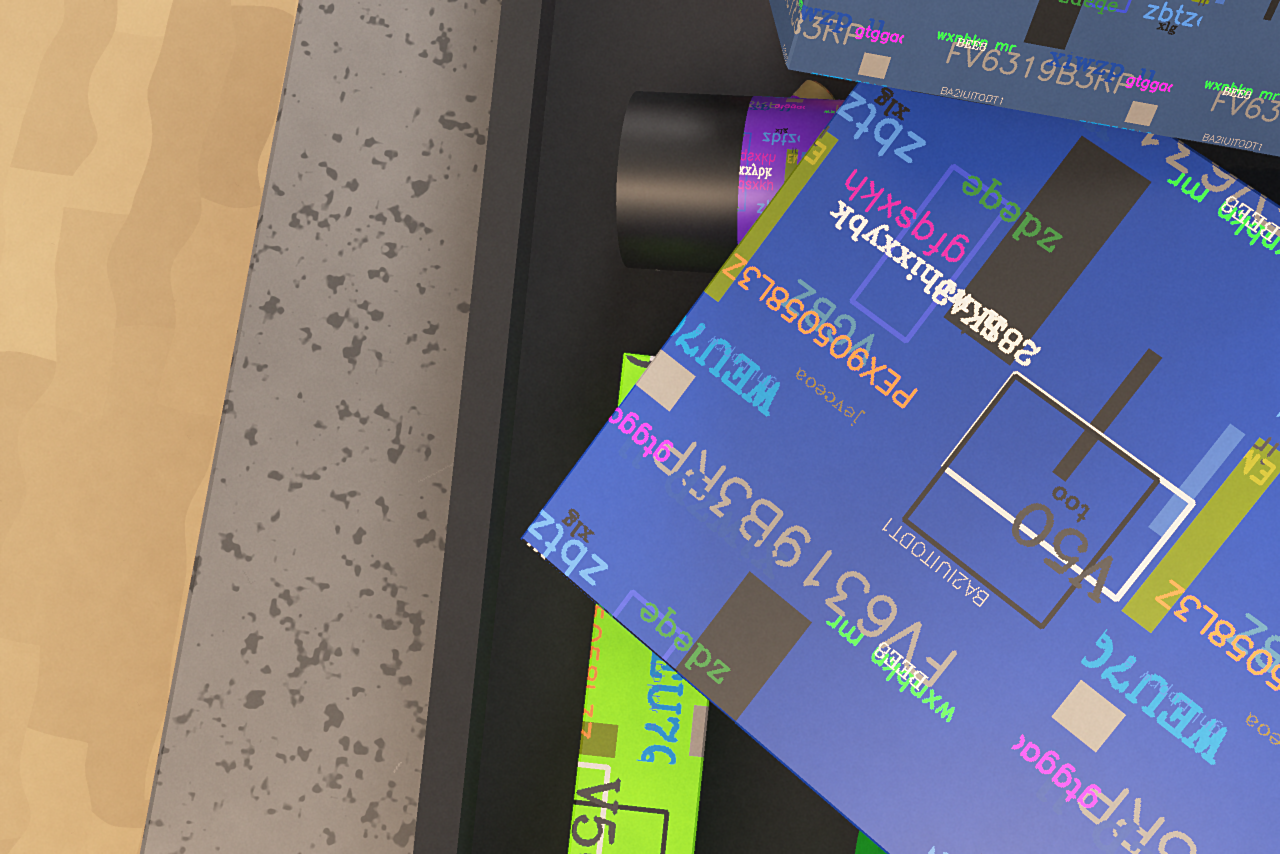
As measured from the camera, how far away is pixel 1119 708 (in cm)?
48.0

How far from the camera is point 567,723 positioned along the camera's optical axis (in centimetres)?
61.9

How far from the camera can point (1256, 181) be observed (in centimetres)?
56.4

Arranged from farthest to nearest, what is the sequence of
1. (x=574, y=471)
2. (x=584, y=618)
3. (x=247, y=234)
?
(x=247, y=234)
(x=584, y=618)
(x=574, y=471)

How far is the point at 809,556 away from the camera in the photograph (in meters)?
0.512

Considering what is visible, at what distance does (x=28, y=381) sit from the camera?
1531mm

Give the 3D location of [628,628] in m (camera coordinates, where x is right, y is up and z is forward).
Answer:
(-0.003, -0.060, 0.527)

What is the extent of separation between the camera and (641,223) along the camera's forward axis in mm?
585

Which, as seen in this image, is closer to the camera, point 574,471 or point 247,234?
point 574,471

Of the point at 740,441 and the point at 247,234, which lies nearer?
the point at 740,441

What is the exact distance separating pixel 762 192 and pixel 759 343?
7.2 centimetres

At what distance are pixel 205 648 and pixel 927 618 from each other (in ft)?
0.867

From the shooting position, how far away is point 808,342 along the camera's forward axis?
518mm

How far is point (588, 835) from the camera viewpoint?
568 mm

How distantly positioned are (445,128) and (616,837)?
265mm

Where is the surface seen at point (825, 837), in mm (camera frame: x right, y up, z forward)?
(64, -141, 614)

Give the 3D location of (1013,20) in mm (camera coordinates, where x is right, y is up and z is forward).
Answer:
(93, 101, 442)

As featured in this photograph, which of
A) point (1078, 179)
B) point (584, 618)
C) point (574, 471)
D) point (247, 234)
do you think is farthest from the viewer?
point (247, 234)

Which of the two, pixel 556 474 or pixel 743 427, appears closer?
pixel 743 427

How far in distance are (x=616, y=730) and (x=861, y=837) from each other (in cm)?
9.4

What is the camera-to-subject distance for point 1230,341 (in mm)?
480

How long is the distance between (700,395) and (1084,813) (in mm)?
159

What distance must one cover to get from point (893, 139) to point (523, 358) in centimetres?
18.0
